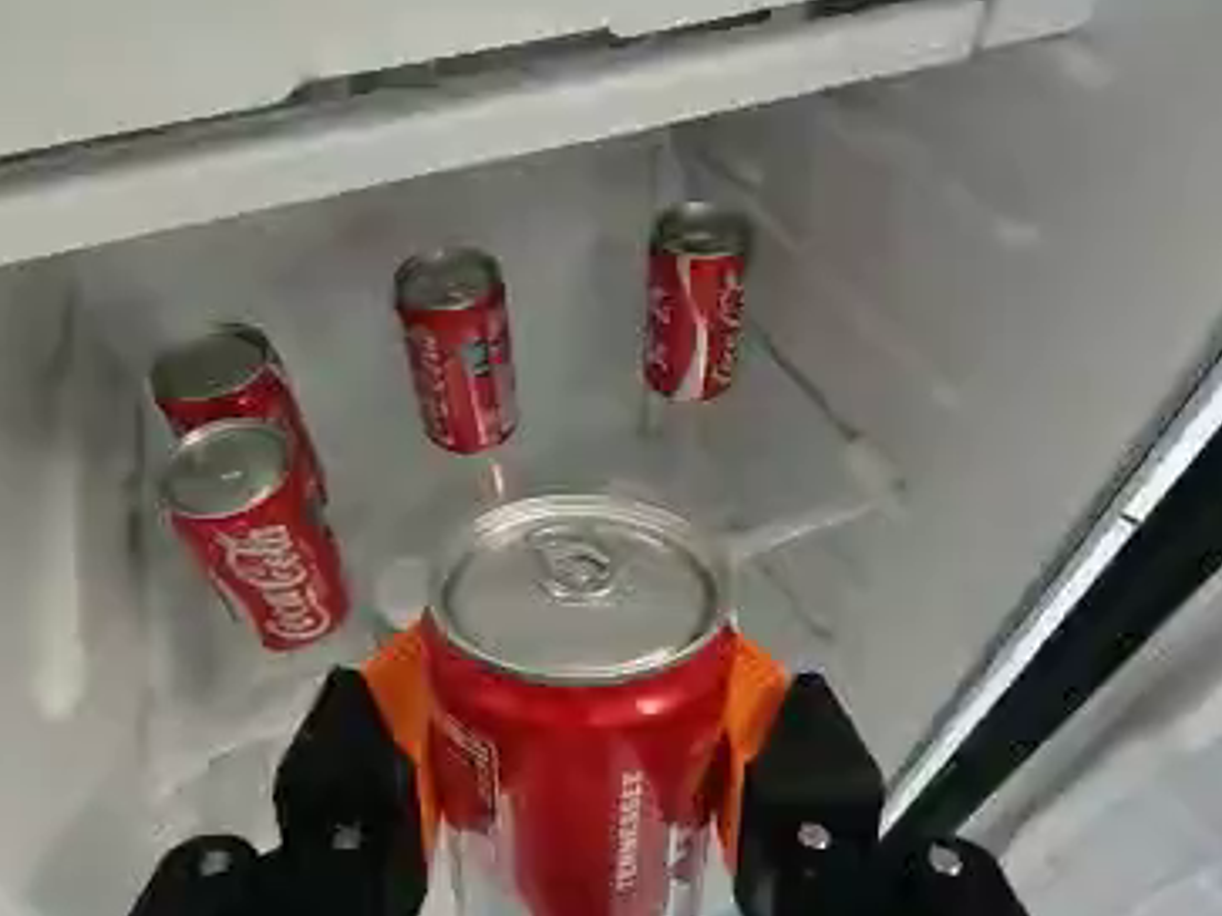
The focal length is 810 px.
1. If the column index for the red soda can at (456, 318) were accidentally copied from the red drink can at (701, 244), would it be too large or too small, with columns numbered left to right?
Too large
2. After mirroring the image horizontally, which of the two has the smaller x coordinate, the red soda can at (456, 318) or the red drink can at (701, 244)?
The red drink can
